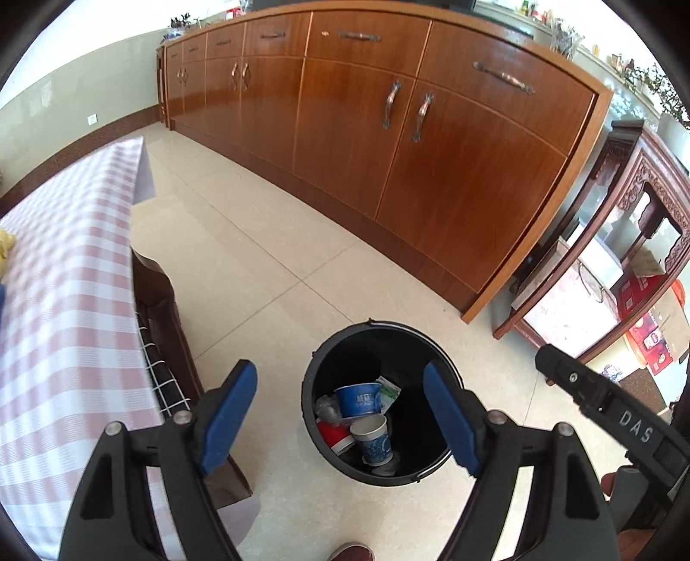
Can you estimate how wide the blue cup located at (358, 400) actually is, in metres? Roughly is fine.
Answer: about 0.07 m
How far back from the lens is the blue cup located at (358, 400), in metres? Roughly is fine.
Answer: about 0.41 m
